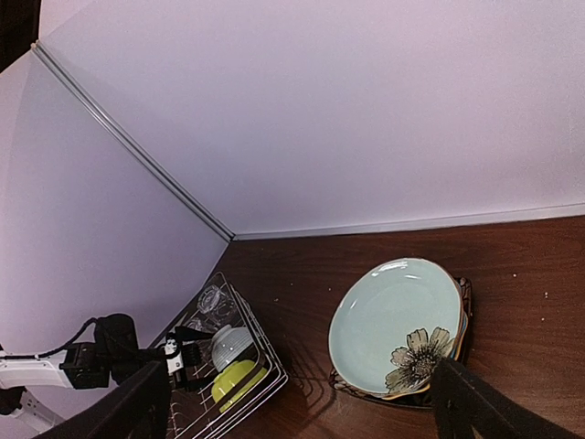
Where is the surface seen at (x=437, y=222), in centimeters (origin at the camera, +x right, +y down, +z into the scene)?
(25.8, 1.0, 53.1)

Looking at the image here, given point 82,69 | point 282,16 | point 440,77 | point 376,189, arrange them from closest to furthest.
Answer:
1. point 440,77
2. point 282,16
3. point 376,189
4. point 82,69

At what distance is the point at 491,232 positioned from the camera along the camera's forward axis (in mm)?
435

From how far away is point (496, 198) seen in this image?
0.440 m

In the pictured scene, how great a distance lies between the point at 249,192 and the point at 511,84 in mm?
628

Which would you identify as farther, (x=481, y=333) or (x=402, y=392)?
(x=481, y=333)

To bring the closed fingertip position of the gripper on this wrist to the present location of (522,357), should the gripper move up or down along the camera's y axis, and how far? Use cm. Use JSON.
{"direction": "down", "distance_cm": 11.8}

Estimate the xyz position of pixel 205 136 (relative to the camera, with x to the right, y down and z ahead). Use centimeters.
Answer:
(-21.0, -18.5, 67.6)

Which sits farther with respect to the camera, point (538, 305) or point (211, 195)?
point (211, 195)

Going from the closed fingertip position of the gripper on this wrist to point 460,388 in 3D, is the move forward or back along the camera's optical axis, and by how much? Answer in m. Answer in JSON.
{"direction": "back", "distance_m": 0.019}

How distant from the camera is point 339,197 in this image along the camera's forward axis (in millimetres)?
636

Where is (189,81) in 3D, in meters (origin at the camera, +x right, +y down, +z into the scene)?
(-0.213, -0.269, 0.551)

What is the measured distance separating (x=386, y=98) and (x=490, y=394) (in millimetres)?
417

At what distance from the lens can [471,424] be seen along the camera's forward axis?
69 millimetres

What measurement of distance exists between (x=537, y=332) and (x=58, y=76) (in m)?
1.231

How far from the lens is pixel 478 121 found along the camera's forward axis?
0.363 m

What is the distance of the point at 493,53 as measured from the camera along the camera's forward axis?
0.925ft

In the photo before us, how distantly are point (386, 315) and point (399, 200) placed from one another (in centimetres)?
23.6

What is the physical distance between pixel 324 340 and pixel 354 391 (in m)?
0.137

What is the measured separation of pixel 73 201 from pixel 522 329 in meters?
1.025

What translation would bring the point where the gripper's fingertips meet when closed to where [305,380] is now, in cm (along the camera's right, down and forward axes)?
(1.3, 21.9, 38.2)

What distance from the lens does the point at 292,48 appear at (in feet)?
1.345

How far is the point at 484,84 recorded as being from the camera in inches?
12.52

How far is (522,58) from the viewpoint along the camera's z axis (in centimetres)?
26.5

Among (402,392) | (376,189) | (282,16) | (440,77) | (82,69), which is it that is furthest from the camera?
(82,69)

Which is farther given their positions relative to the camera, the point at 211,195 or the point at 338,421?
the point at 211,195

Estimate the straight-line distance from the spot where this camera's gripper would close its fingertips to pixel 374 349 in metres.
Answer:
0.335
